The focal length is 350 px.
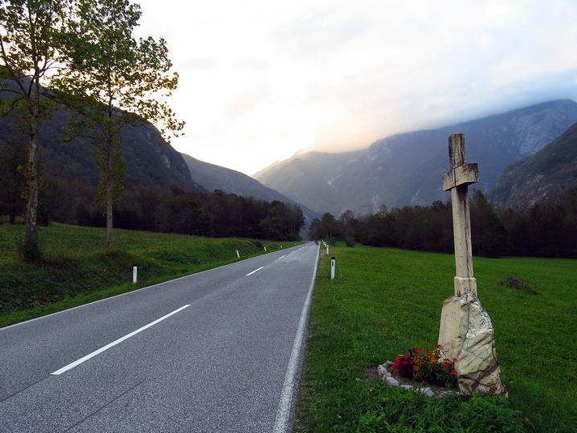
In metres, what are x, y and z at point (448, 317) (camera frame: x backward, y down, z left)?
(-5.02, 1.41, -2.25)

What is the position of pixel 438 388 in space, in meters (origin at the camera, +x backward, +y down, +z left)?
(-4.54, 2.18, -1.90)

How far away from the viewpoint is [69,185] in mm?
73922

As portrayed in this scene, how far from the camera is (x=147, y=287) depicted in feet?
47.9

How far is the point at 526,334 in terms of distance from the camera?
414 inches

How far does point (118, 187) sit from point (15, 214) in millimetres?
30456

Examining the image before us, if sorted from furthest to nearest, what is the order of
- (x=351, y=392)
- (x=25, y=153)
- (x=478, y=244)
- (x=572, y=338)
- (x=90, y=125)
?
(x=478, y=244) → (x=25, y=153) → (x=90, y=125) → (x=572, y=338) → (x=351, y=392)

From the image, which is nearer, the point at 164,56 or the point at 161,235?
the point at 164,56

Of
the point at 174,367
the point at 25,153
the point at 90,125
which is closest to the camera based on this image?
the point at 174,367

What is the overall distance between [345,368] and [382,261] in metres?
30.0

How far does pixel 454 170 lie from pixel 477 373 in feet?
8.99

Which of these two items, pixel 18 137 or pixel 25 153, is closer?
pixel 25 153

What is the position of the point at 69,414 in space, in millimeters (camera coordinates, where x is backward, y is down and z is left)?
(-3874, 2230, 2468)

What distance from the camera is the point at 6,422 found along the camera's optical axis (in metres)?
3.68

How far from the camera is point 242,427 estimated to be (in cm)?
371

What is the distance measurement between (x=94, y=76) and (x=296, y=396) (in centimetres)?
1786

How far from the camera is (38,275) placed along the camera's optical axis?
1285 cm

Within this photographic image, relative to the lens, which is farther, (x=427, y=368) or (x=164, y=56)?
(x=164, y=56)

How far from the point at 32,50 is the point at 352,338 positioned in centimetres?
1532

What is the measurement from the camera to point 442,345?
16.6ft

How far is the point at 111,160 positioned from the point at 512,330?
20.4m

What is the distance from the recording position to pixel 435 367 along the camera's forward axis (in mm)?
4672

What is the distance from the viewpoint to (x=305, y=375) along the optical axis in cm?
534
